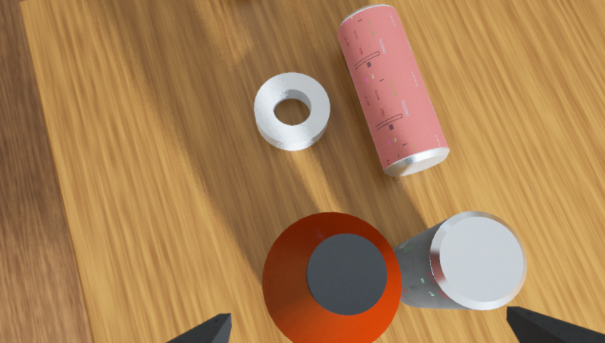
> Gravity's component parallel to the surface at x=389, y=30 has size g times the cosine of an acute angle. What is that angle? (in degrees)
75°
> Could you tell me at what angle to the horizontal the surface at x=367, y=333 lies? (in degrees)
63°
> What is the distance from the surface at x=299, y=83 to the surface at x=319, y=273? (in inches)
10.0 inches
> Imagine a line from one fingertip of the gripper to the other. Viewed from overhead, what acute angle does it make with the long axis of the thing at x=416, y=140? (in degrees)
75°
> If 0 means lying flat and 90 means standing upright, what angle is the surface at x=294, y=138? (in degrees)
1°
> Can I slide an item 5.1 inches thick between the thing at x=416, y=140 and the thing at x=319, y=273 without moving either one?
no
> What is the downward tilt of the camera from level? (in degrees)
75°
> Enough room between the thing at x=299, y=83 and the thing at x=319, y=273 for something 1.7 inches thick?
yes
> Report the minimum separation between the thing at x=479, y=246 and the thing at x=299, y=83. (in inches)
4.3 inches
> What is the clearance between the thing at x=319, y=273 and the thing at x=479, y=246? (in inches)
0.8 inches
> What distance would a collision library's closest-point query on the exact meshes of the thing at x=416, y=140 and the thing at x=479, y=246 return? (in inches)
2.0 inches
